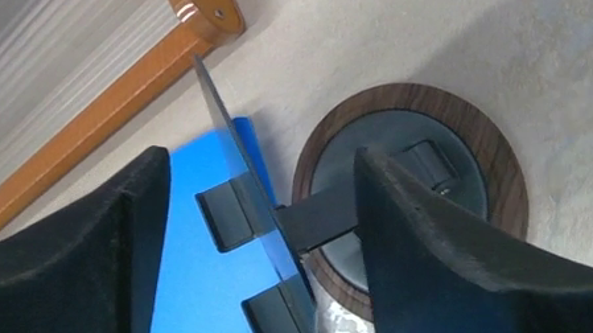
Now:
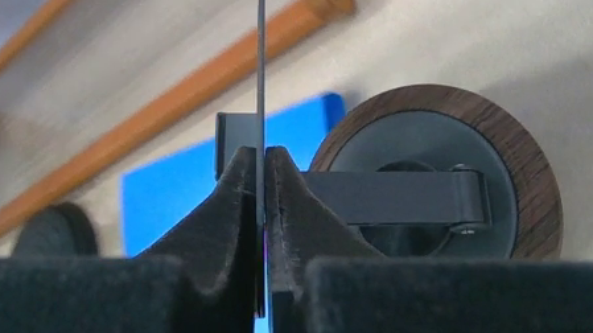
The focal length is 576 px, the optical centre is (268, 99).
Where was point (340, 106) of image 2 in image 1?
[249, 128]
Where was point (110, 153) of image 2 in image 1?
[1, 215]
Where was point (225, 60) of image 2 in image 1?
[112, 97]
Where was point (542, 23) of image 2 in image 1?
[436, 23]
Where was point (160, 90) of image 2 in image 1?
[47, 134]
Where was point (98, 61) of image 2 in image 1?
out of view
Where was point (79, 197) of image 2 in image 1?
out of view
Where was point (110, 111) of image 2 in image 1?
out of view
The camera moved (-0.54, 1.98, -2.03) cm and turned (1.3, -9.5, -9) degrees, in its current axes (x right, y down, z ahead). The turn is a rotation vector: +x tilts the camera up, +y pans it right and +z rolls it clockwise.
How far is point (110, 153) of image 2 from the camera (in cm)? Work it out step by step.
Same point in image 1: (1, 215)
Lens distortion: small
Without the rotation = (1, 215) rotated by (-1.3, 9.5, 9) degrees = (94, 187)
Shift in y = 187 − 153 = 34 px
Pixels from centre = 187 − 99 = 88 px
Depth = (focal length × move down − pixels from centre × move ahead) ÷ shift = (576 × 1.98 − 88 × (-2.03)) ÷ 34 = (1140.48 − (-178.64)) ÷ 34 = 1319.12 ÷ 34 = 38.8 cm
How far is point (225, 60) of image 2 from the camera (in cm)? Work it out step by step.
Same point in image 1: (112, 97)
Lens distortion: small
Without the rotation = (112, 97) rotated by (-1.3, 9.5, 9) degrees = (212, 94)
Shift in y = 94 − 60 = 34 px
Pixels from centre = 94 − 99 = -5 px
Depth = (focal length × move down − pixels from centre × move ahead) ÷ shift = (576 × 1.98 − (-5) × (-2.03)) ÷ 34 = (1140.48 − 10.15) ÷ 34 = 1130.33 ÷ 34 = 33.2 cm
